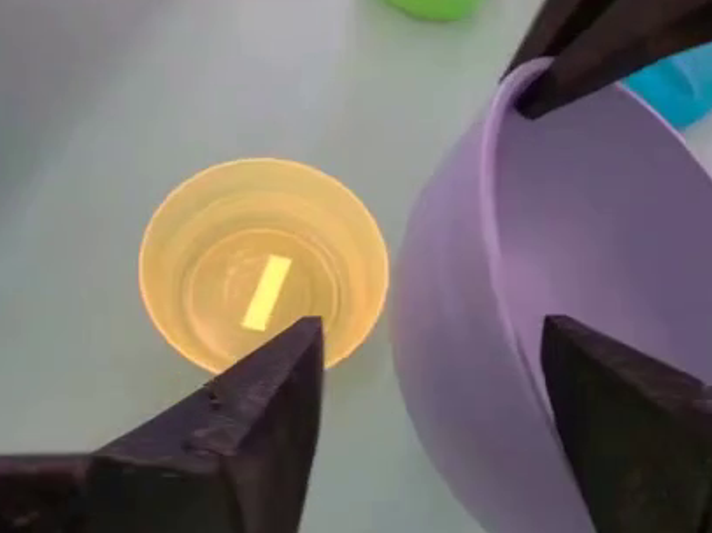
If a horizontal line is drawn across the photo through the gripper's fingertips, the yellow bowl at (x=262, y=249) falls above it.
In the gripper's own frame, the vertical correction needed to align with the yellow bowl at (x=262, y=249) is 6 cm down.
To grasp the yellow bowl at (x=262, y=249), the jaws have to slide left.
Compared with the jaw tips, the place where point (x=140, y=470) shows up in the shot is lower.
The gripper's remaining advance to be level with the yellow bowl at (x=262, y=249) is 21 cm.
